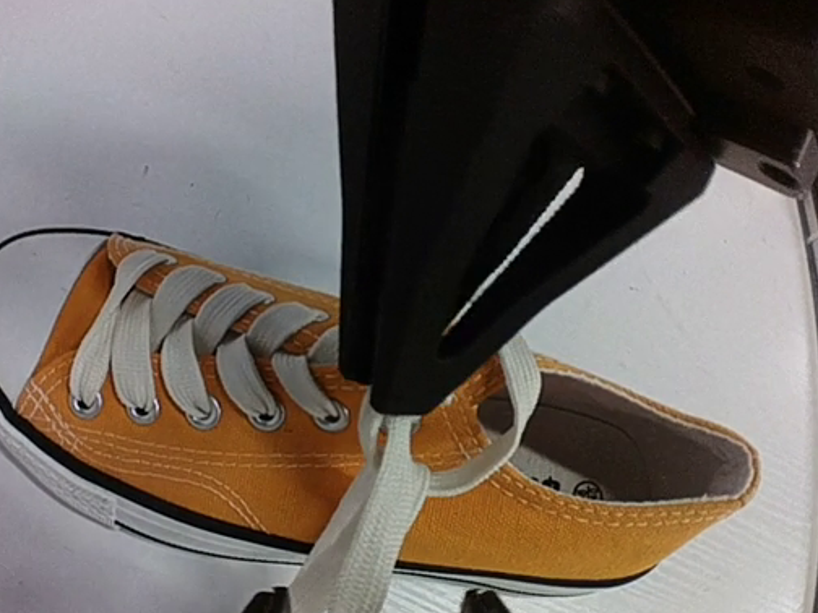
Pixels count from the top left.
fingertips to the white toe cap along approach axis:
6.9 centimeters
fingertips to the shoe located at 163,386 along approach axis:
5.2 centimeters
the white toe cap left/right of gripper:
left
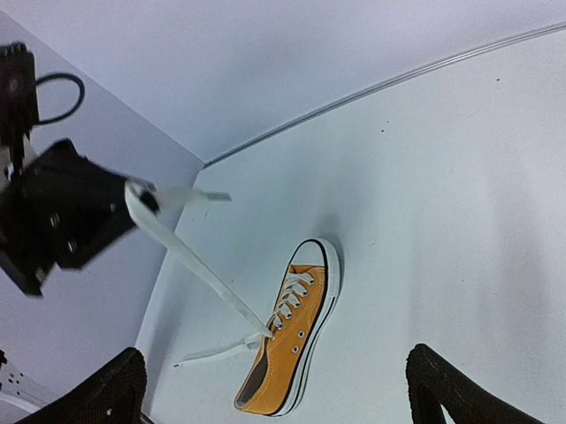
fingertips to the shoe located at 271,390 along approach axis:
12.8 centimeters
